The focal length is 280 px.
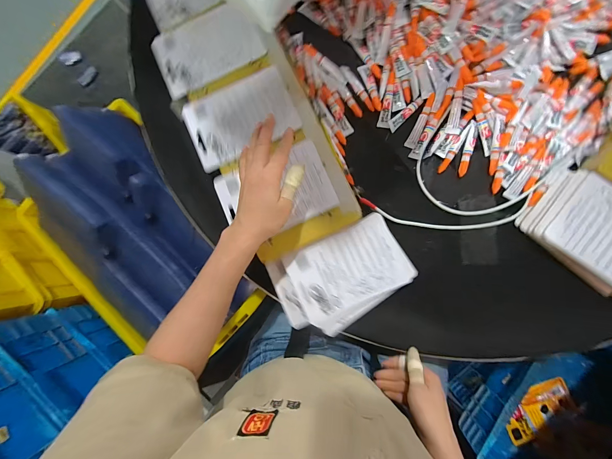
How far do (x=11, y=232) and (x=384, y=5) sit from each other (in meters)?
0.86

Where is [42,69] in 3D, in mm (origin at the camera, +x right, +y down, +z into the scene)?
(-1292, -785, 1360)

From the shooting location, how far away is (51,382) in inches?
17.70

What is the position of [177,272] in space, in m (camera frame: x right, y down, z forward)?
(-0.258, 0.087, 0.557)

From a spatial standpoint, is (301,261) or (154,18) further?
(154,18)

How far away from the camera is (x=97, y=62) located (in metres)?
1.50

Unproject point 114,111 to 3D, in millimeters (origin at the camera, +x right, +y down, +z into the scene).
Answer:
(-442, -272, 640)

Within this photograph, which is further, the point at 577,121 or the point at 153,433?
the point at 577,121

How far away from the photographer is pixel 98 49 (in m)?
1.48

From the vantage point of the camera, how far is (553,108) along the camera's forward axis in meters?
0.42

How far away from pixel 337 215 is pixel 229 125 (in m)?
0.22

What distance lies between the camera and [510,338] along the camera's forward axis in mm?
417

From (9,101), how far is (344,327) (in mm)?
1599

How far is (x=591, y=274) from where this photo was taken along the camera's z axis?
389mm

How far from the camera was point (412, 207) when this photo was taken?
0.44 m

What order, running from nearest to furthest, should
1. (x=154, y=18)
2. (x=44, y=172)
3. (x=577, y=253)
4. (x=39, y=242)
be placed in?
(x=577, y=253)
(x=154, y=18)
(x=44, y=172)
(x=39, y=242)

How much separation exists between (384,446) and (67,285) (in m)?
0.71

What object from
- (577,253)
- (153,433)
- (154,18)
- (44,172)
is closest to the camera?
(153,433)

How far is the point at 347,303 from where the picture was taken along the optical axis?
0.41m

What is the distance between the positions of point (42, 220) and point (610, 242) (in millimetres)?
1049

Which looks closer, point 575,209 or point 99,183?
point 575,209

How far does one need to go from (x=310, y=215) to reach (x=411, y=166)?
183 mm

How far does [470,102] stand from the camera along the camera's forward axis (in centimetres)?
43.4
